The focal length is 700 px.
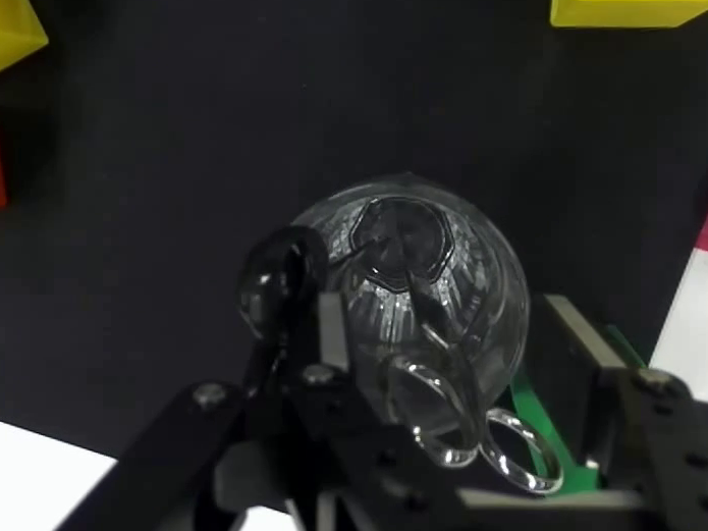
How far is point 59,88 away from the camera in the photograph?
0.321 metres

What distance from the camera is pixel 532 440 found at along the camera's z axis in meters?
0.301

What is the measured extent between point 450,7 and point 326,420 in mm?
235

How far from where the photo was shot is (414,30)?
11.83 inches

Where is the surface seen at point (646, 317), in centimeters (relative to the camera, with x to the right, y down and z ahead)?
(12.8, 2.3, 31.7)

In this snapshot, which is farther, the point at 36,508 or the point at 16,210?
the point at 36,508

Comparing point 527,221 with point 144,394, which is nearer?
point 527,221

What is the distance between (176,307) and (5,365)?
0.102 metres

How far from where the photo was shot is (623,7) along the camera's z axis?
0.255 metres

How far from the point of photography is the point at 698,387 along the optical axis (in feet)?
1.067

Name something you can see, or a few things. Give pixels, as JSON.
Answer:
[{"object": "silver scissors", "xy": [465, 393]}, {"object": "clear glass", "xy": [504, 294]}, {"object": "black scissors", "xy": [255, 288]}]

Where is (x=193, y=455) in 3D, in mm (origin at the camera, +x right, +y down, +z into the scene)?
(-24, 28, 103)

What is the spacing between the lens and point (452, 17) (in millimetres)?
298

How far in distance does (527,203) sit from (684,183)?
0.064 m

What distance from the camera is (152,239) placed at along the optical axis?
0.333 m

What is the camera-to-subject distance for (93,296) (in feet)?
1.124

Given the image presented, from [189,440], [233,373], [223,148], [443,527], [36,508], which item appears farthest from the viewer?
[36,508]

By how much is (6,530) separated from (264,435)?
13.47 inches
